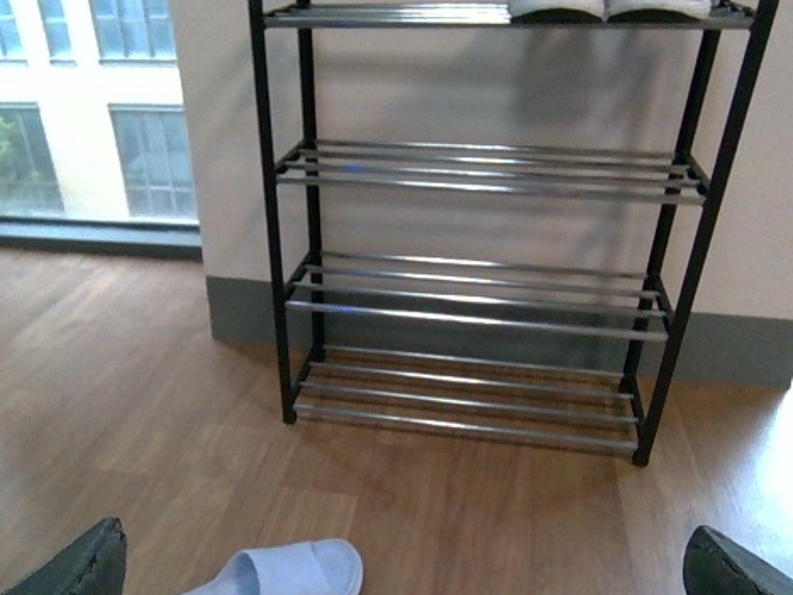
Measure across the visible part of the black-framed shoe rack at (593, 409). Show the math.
True span ≈ 51.9 cm
Opposite edges: (266, 221), (715, 221)
Apparent span = 715 − 266 = 449 px
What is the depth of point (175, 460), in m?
0.93
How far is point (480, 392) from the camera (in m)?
1.07
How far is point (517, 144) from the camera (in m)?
0.93
